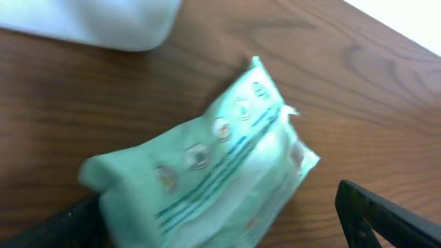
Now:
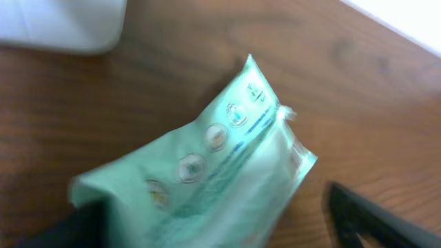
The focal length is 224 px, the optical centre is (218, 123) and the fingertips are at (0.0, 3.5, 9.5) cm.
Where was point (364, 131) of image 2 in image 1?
[371, 131]
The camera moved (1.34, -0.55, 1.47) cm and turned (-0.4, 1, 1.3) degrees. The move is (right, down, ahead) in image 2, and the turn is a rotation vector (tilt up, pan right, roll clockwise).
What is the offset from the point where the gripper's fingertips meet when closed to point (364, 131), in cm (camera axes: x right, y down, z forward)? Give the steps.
Same point in image 1: (371, 131)
Lens distortion: small
Without the rotation = (371, 131) rotated by (0.4, -1, -1.3) degrees = (365, 126)
Parallax in y = 126 - 131 = -5 px, too small to triangulate
Estimated depth ~ 22.2 cm
Right of the camera ~ 14.6 cm
Down from the camera ~ 0.9 cm
Offset = (right, down, depth) - fingertips = (14.6, 0.9, 22.2) - (0.0, 3.5, 9.5) = (14.6, -2.6, 12.7) cm
Between the fingers? no
